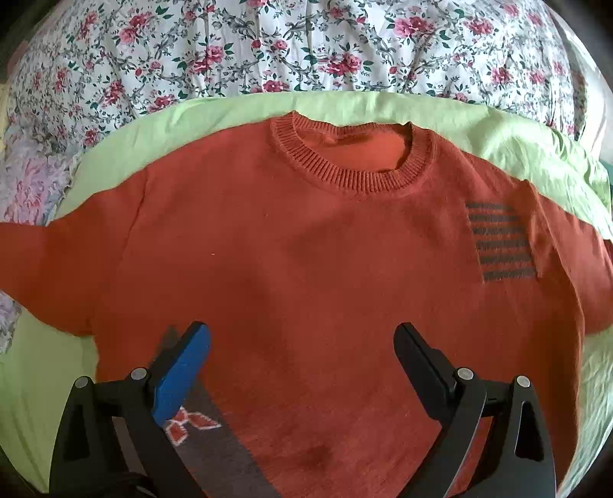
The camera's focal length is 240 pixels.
(1) The spot at pixel [186, 162] is how far from the camera?
A: 4.1 inches
B: 8.6 inches
Solution: B
(2) What's the depth of the spot at pixel [275, 382] in this frame?
A: 5.4 inches
B: 9.1 inches
Solution: A
(3) How far does the spot at pixel [251, 119] lie from the point of view of this shot?
A: 47.4 inches
B: 27.7 inches
C: 9.5 inches
D: 16.2 inches
Solution: C
(4) For my depth test, please say which of the spot at pixel [377, 102] and the spot at pixel [344, 161] is the farther object.
A: the spot at pixel [377, 102]
B: the spot at pixel [344, 161]
Solution: A
